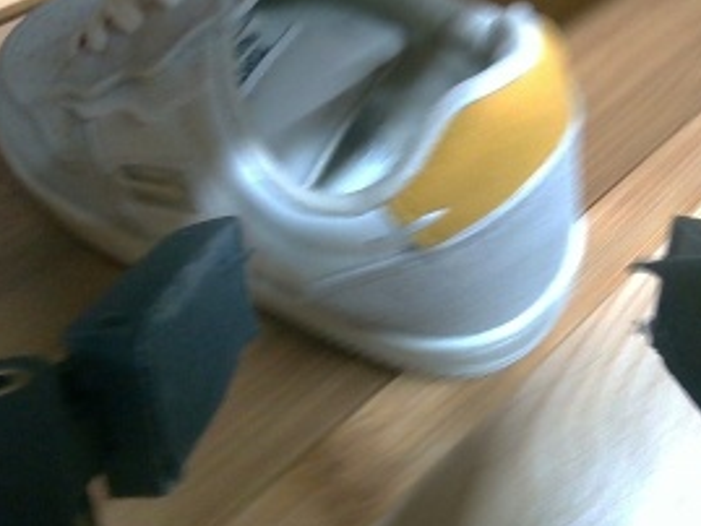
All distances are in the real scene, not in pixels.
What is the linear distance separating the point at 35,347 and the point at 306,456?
76 millimetres

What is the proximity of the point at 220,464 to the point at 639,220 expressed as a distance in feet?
0.44

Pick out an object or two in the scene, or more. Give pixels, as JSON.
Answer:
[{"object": "sneaker", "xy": [306, 175]}]

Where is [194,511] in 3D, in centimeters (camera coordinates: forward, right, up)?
(12.9, -3.4, -5.5)

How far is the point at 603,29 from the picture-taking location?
0.20m

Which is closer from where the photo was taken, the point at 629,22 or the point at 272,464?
the point at 272,464

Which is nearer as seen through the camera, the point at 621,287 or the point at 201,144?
the point at 201,144

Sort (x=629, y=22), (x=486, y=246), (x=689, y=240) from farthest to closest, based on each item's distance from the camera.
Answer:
1. (x=629, y=22)
2. (x=486, y=246)
3. (x=689, y=240)

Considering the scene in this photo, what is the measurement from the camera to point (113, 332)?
0.07 metres

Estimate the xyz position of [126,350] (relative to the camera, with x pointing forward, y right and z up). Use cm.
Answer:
(7.0, -2.6, -1.0)

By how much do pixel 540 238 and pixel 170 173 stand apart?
0.09m

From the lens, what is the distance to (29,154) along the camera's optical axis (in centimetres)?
15.5

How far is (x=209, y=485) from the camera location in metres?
0.13

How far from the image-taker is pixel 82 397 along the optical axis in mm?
73

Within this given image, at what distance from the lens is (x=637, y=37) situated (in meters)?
0.20

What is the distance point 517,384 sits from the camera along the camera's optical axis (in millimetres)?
138

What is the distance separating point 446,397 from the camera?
5.42 inches
